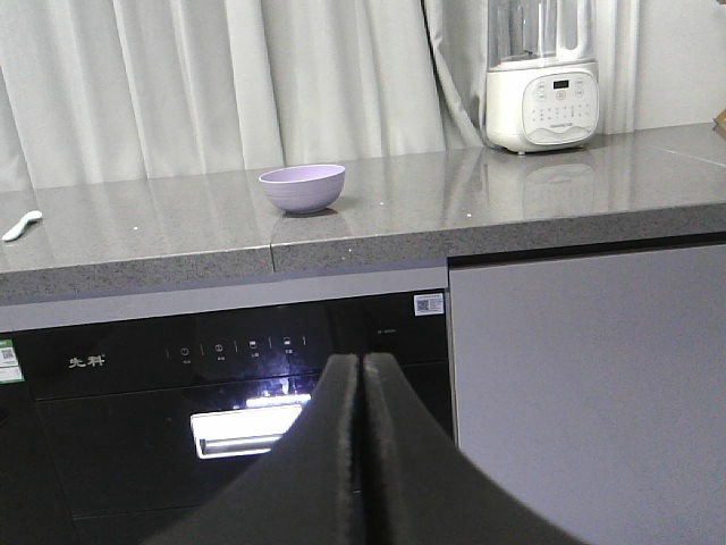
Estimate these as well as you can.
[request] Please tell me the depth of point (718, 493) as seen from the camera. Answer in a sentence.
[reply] Relative to the camera, point (718, 493) sits at a depth of 86.6 cm.
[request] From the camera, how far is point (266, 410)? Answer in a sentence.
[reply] The depth at point (266, 410) is 81.9 cm.
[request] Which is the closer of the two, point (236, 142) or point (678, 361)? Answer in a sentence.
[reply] In this photo, of point (236, 142) and point (678, 361), the one closer to the camera is point (678, 361).
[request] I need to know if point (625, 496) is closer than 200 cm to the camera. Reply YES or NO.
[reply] YES
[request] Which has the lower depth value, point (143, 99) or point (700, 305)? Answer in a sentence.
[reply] In this photo, of point (143, 99) and point (700, 305), the one closer to the camera is point (700, 305).
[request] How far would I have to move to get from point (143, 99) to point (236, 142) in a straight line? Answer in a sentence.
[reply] Measured in 3D, the distance from point (143, 99) to point (236, 142) is 22.0 cm.
